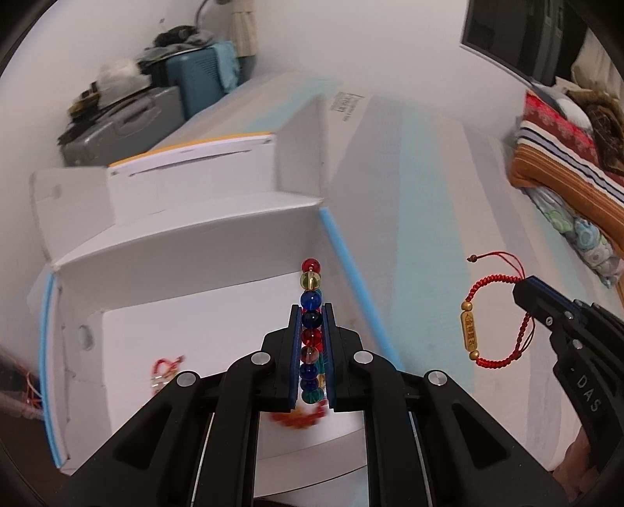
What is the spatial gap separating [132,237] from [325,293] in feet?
0.73

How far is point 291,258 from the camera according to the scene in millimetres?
300

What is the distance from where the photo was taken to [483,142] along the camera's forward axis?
77.3 centimetres

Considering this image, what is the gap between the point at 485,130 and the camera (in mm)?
827

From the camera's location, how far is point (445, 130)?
773 millimetres

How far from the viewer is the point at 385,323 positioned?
0.30 meters

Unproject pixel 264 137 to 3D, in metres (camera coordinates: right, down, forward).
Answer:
(-0.086, -0.222, 0.407)

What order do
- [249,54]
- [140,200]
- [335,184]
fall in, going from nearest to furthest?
[140,200], [335,184], [249,54]

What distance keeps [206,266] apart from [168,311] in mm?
92

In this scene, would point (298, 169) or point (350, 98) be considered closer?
point (298, 169)

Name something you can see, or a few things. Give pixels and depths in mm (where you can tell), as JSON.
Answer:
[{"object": "open white box", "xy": [187, 254], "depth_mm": 234}, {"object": "red bracelet", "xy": [490, 312]}]

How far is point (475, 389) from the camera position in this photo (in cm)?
23.8

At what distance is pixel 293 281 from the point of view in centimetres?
32.1

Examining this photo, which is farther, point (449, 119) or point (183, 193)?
point (449, 119)

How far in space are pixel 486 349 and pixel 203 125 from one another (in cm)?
89.0

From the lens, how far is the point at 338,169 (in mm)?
518

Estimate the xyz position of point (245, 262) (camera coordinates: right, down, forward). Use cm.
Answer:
(-7.6, 0.7, 27.7)

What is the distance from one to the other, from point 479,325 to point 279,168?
1.441 ft
